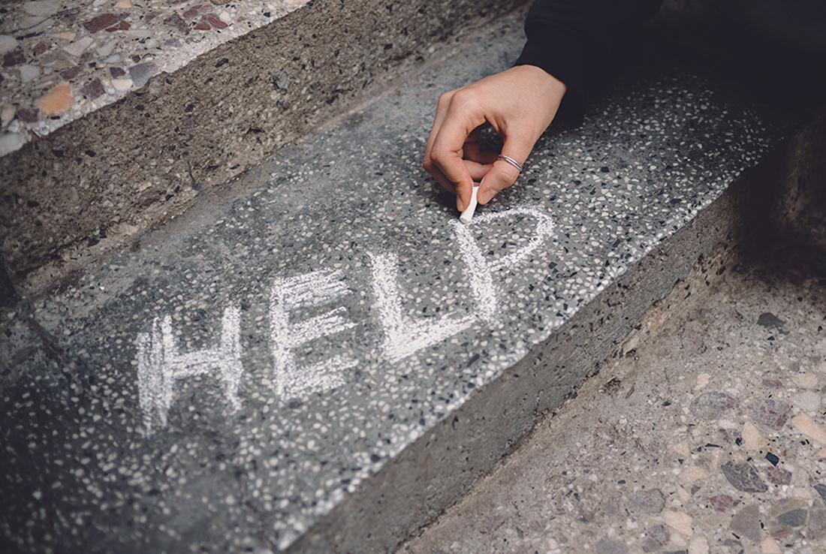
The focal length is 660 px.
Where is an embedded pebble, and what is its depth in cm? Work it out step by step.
Pixel: (712, 405)
Edge pixels: (691, 410), (736, 400)
Apparent span = √((736 − 691)² + (410 − 400)²) = 46 px
Physical span ≈ 4.0 cm
Distance = focal length × physical span / apparent span = 660 × 4.0 / 46 = 57.4 cm
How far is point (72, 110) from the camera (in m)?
0.52
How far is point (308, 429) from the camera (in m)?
0.47
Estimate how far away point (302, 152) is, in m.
0.65
